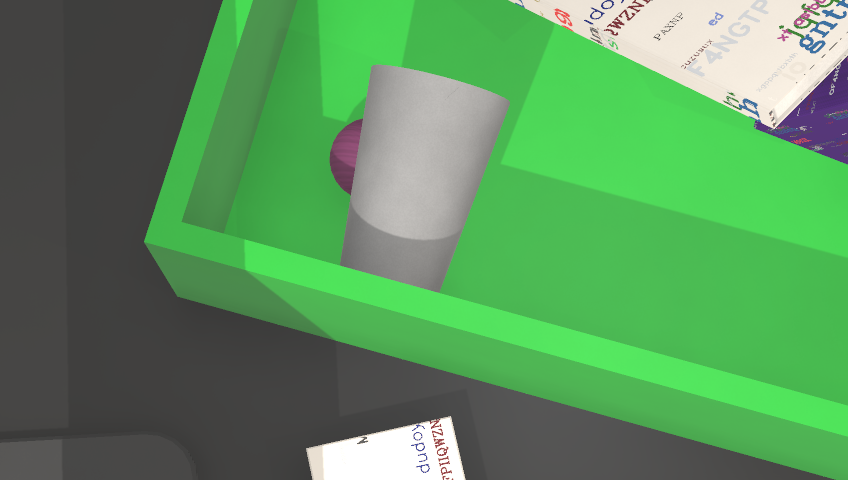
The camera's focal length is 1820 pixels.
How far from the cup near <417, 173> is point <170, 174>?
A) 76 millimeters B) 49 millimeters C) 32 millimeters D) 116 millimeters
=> D
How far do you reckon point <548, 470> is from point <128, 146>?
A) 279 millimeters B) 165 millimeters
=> A
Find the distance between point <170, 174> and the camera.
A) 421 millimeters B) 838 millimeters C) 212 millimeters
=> B
